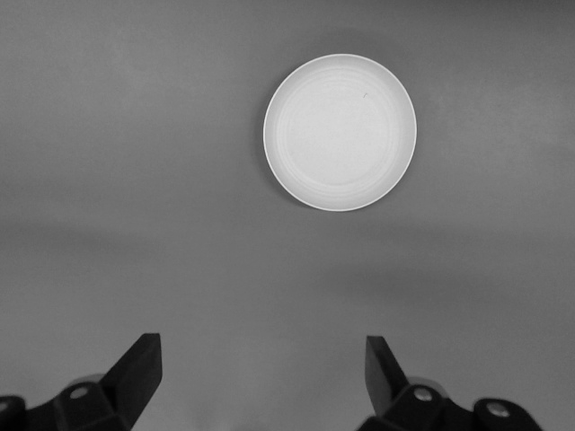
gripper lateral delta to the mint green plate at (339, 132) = right 0.09 m
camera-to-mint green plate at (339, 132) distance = 0.53 m
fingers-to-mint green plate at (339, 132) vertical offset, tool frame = up 0.14 m
